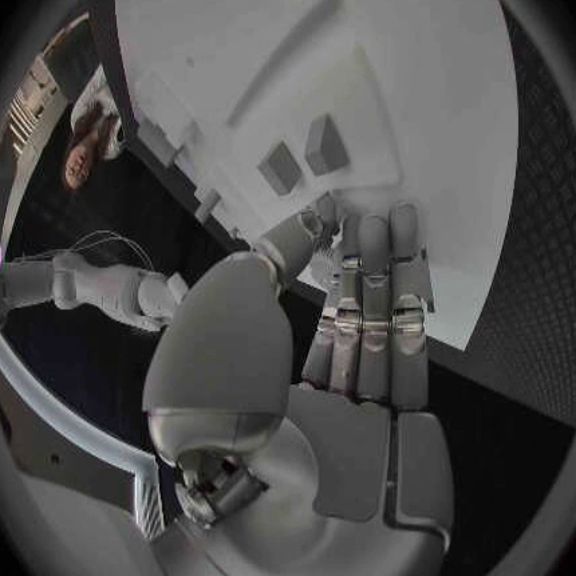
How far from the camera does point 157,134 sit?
0.512 feet

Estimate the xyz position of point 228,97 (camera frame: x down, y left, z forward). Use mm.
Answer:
(-95, 38, 85)

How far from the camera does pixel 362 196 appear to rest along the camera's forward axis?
98 mm

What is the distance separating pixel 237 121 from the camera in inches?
4.13

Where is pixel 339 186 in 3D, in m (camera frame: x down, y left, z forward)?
(-0.046, -0.029, 0.093)

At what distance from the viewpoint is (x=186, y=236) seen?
1.038m

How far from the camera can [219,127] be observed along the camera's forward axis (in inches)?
4.78

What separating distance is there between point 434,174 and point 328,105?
5.3cm

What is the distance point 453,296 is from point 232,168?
217mm

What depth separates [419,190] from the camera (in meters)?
0.069

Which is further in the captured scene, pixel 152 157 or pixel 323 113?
pixel 152 157

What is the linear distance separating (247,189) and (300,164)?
10.1 centimetres

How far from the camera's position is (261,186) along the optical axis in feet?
0.520

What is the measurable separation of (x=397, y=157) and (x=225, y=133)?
0.130 m

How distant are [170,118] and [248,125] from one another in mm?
90

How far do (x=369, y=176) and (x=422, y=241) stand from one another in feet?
0.166

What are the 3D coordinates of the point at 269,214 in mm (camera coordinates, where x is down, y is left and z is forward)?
(-66, 21, 196)

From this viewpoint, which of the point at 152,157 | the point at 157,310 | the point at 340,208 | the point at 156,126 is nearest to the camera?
the point at 340,208

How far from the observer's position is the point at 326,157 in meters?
0.066

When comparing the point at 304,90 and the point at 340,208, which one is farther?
the point at 340,208

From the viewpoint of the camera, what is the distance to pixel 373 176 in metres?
0.074

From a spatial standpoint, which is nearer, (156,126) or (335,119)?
(335,119)

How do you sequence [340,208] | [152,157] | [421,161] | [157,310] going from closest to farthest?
[421,161], [340,208], [157,310], [152,157]
